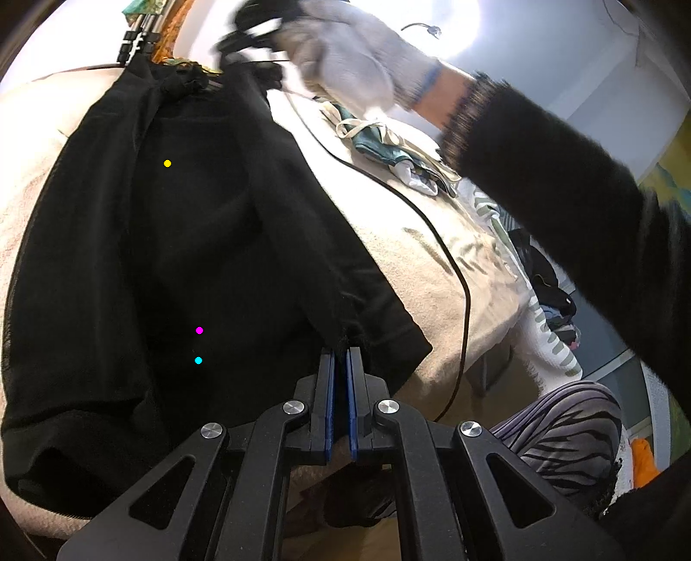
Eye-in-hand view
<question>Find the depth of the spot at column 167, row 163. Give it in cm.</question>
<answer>around 15.0 centimeters</answer>
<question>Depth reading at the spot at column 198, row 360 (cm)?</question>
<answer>around 9.9 centimeters</answer>
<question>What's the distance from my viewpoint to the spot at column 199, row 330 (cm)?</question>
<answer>around 10.7 centimeters</answer>
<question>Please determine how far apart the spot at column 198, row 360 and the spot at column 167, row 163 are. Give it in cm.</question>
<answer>around 14.9 centimeters</answer>
